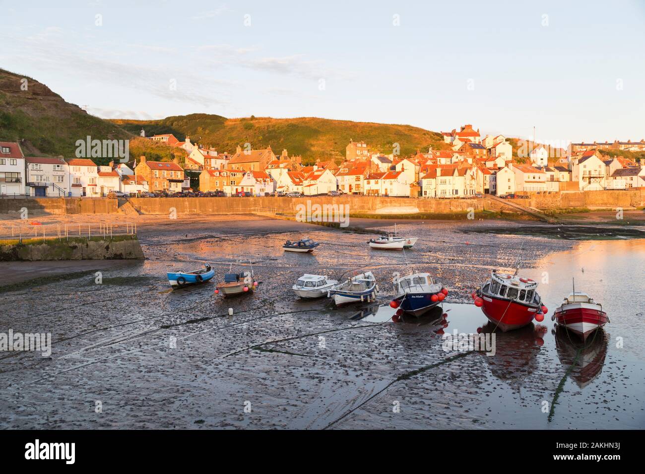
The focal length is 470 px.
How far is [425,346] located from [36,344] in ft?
52.1

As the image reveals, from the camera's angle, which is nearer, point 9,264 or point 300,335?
point 300,335

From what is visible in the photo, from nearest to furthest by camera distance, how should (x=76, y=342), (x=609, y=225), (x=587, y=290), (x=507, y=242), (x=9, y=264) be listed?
(x=76, y=342), (x=587, y=290), (x=9, y=264), (x=507, y=242), (x=609, y=225)

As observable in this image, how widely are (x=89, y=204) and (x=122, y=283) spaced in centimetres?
4720

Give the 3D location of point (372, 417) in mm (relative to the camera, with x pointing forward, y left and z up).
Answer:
(13062, -1384, -5021)

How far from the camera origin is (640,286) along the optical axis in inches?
1212

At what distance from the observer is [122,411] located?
44.0ft

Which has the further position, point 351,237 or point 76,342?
point 351,237

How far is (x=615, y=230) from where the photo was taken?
64.6 metres

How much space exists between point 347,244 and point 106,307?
30311 mm

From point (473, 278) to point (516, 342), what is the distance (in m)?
13.2

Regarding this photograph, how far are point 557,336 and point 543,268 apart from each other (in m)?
17.5

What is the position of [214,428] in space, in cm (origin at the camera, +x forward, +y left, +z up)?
(1225, 282, -499)

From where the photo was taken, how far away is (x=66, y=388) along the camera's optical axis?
1511 centimetres

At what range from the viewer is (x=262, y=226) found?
68688 millimetres

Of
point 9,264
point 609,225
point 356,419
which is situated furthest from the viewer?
point 609,225

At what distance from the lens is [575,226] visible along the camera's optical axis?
72438 millimetres

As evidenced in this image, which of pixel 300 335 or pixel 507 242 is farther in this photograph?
pixel 507 242

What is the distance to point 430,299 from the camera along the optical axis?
2398 cm

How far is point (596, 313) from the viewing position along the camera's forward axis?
67.1ft

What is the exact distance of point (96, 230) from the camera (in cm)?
5294

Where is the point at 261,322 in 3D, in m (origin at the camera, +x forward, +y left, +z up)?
(22.78, 2.94, -4.14)

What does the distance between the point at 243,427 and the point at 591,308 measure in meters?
16.2
